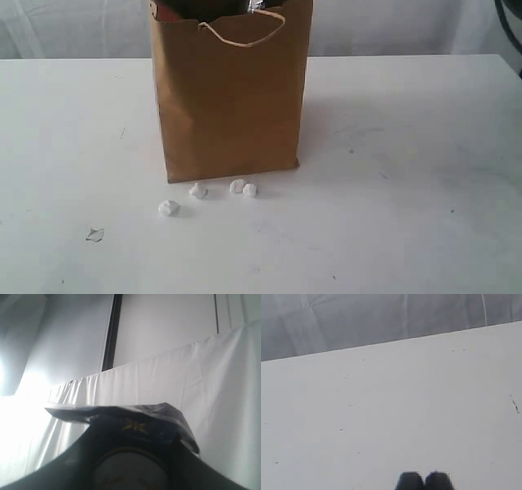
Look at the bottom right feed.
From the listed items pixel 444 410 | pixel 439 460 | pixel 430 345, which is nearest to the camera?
pixel 439 460

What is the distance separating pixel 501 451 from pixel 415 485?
12.01 inches

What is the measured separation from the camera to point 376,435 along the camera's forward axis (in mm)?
469

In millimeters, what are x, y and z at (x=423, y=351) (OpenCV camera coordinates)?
(51, -63, 670)

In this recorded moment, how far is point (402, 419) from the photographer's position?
48.8cm

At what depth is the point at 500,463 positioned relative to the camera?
38.2cm

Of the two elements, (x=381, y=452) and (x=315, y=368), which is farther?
(x=315, y=368)

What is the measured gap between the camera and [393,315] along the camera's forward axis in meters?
0.759

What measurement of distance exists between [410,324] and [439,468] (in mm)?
418

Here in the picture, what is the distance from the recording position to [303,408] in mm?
566

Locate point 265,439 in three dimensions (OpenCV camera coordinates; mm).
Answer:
(-144, 55, 510)

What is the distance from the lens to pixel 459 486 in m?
0.366

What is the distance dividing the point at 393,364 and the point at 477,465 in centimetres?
29.1

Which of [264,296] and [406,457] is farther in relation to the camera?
[264,296]

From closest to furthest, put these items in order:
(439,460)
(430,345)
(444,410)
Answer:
(439,460) → (444,410) → (430,345)

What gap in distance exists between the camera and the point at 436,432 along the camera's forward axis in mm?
450

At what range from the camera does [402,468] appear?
0.406 meters

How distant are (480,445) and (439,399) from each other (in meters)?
0.113

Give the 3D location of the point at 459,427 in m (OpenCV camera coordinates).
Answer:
(0.072, 0.037, 0.449)

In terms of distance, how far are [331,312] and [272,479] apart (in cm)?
40.2

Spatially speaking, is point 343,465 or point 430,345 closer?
point 343,465

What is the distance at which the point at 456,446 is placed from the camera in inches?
16.52

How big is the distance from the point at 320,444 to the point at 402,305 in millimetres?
356
